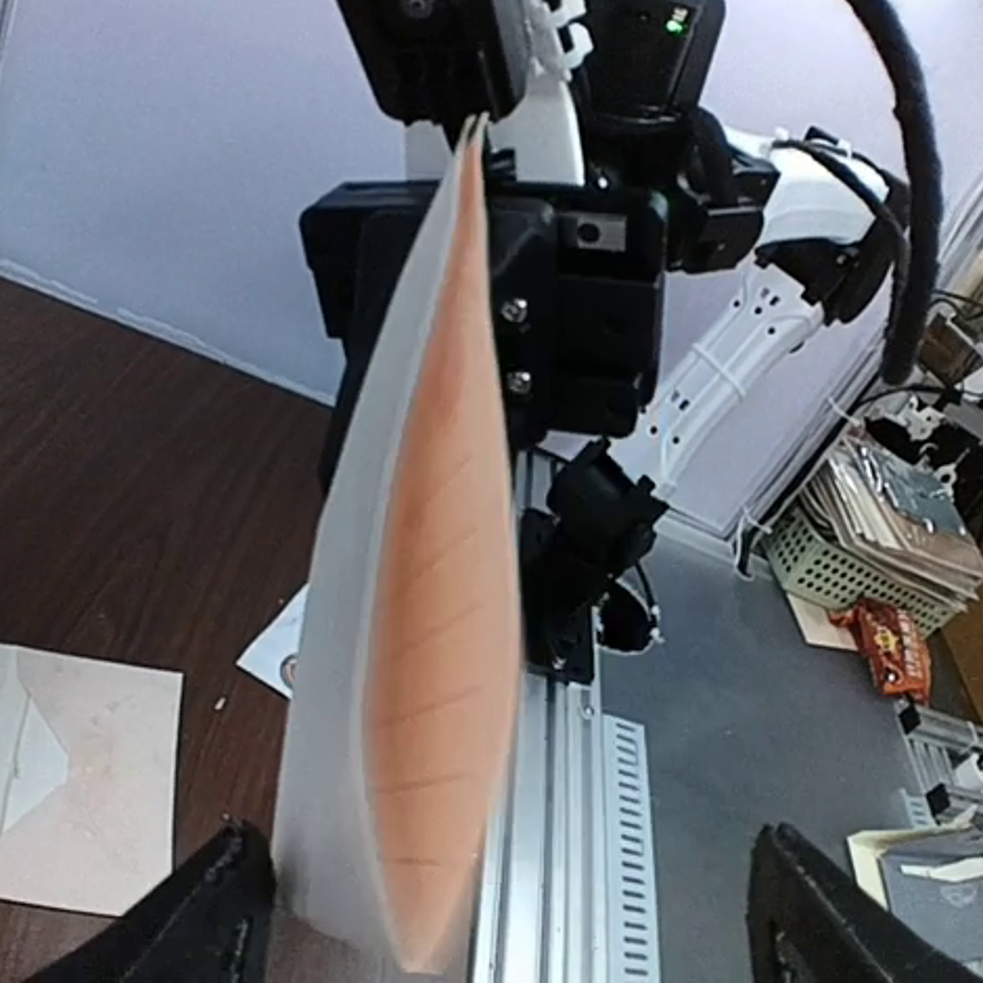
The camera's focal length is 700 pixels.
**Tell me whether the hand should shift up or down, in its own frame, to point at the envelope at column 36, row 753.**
Down.

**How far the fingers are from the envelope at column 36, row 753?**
Roughly 36.1cm.

